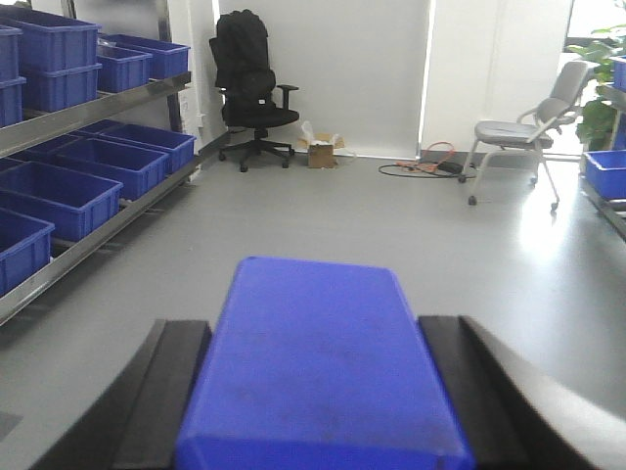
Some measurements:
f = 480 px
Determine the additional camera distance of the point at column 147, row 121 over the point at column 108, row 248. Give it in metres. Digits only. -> 0.65
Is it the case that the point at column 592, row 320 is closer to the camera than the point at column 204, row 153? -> yep
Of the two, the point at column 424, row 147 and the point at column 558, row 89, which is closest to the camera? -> point at column 558, row 89
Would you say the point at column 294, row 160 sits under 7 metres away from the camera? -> yep
